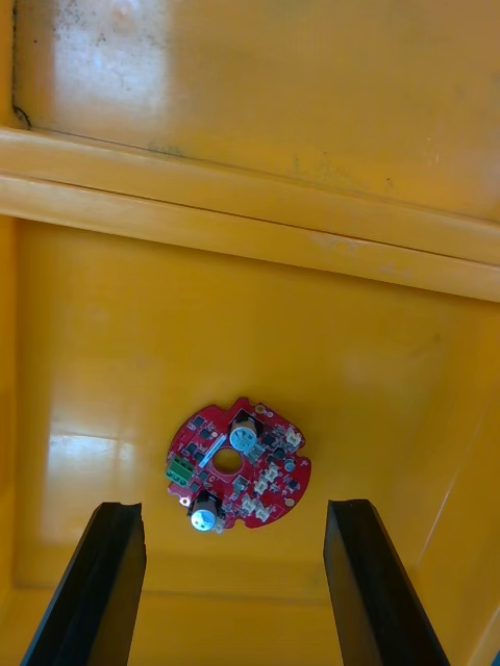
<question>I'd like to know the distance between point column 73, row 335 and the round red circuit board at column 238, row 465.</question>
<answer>13.2cm</answer>
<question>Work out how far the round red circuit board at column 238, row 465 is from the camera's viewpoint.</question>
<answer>26.6cm</answer>
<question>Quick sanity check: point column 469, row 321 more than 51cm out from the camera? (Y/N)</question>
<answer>N</answer>
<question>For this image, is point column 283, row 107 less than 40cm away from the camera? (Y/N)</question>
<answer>Y</answer>
